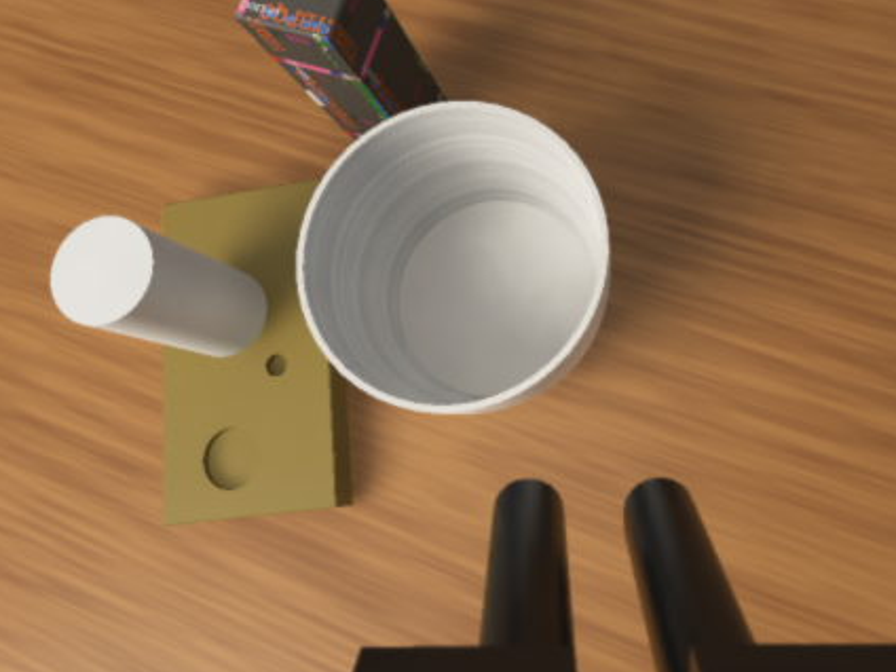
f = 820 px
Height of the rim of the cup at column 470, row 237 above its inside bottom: 6.0 cm
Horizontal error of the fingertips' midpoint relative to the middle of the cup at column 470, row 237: 7.7 cm
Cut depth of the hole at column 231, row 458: 0.3 cm
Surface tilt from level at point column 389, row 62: 90 degrees
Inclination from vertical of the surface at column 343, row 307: 6 degrees
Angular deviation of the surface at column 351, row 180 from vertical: 2 degrees
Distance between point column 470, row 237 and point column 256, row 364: 8.4 cm
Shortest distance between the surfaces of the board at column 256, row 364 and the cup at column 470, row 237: 2.0 cm
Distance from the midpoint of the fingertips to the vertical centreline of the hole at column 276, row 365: 12.4 cm
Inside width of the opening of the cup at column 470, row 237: 8.2 cm
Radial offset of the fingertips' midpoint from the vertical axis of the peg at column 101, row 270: 14.9 cm
